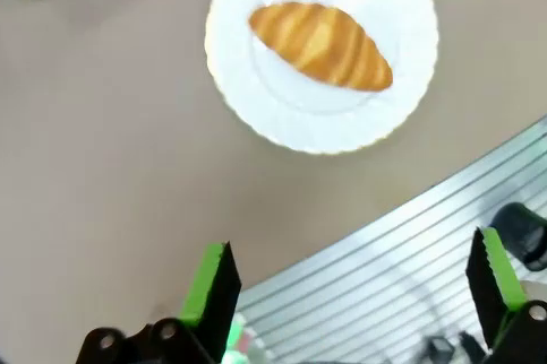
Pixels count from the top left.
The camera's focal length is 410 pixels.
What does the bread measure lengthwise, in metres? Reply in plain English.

The actual length of the bread is close to 0.130 metres.

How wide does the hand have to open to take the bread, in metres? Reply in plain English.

The bread has a width of 0.066 metres.

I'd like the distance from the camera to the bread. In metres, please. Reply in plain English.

Relative to the camera, the bread sits at a depth of 0.350 metres.

